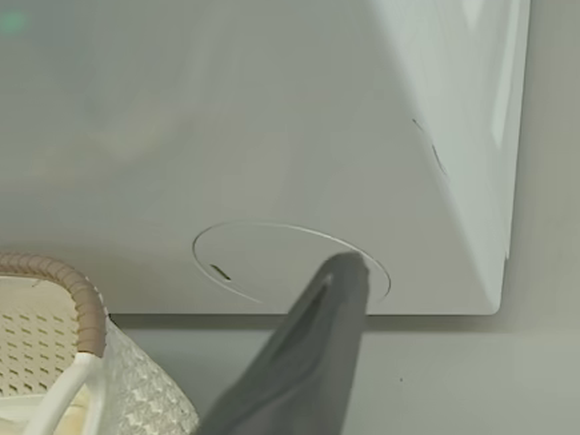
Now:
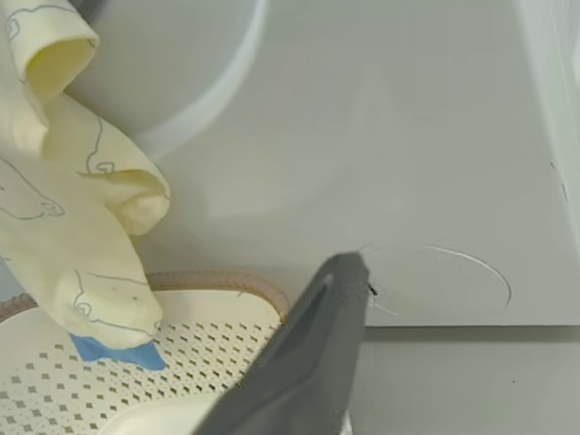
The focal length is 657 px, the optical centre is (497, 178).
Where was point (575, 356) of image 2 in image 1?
[474, 349]
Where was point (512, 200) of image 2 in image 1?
[371, 168]
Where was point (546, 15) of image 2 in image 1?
out of view
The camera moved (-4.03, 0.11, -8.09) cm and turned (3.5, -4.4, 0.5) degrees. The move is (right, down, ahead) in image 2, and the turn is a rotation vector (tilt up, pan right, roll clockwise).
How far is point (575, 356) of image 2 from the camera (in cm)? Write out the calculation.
Match in image 1: (474, 349)
Lens distortion: small
Without the rotation = (474, 349) rotated by (-3.5, 4.4, -0.5) degrees = (526, 393)
Parallax in x = 526 - 575 = -49 px
Pixels from centre = 526 - 497 = 29 px
Depth = (focal length * move right - pixels from centre * move ahead) / parallax = (657 * (-4.03) - 29 * (-8.09)) / (-49) = (-2647.71 - (-234.61)) / (-49) = -2413.1 / (-49) = 49.2 cm
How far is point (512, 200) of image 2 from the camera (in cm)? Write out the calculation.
Match in image 1: (371, 168)
Lens distortion: small
Without the rotation = (371, 168) rotated by (-3.5, 4.4, -0.5) degrees = (423, 209)
Parallax in x = 423 - 512 = -89 px
Pixels from centre = 423 - 497 = -74 px
Depth = (focal length * move right - pixels from centre * move ahead) / parallax = (657 * (-4.03) - (-74) * (-8.09)) / (-89) = (-2647.71 - 598.66) / (-89) = -3246.37 / (-89) = 36.5 cm
